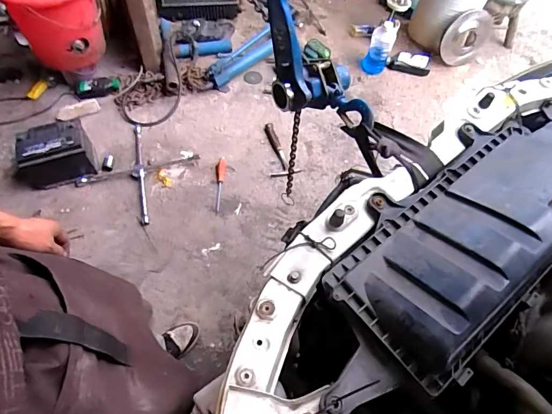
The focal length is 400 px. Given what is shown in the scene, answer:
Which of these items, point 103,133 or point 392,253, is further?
point 103,133

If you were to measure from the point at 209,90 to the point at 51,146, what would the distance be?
0.786m

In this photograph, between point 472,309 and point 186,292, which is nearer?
point 472,309

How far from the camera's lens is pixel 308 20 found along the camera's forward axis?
2.350m

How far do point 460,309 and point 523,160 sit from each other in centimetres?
31.6

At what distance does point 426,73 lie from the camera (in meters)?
2.177

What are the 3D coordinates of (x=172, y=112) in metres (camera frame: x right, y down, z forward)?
(-0.489, -0.446, 1.906)

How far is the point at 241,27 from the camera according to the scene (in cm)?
236.5

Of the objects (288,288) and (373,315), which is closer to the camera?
(373,315)

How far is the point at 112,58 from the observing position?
6.660 feet

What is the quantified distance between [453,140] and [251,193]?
3.369ft

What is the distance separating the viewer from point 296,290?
24.12 inches

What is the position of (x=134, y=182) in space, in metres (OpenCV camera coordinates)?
(-0.590, -0.102, 1.691)

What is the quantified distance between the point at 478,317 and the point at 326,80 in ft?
1.792

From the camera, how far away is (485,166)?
2.193ft

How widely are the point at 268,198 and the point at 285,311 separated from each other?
1116 mm

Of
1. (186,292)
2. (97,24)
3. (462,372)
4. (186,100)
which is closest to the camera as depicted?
(462,372)

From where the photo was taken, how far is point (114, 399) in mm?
513

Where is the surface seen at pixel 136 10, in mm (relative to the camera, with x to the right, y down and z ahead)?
(-579, -812, 1677)

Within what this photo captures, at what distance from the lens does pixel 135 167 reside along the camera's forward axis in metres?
1.715

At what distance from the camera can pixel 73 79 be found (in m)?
1.915

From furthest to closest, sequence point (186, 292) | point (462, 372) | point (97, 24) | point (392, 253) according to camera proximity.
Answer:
point (97, 24), point (186, 292), point (392, 253), point (462, 372)

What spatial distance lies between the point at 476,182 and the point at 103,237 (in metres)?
1.339
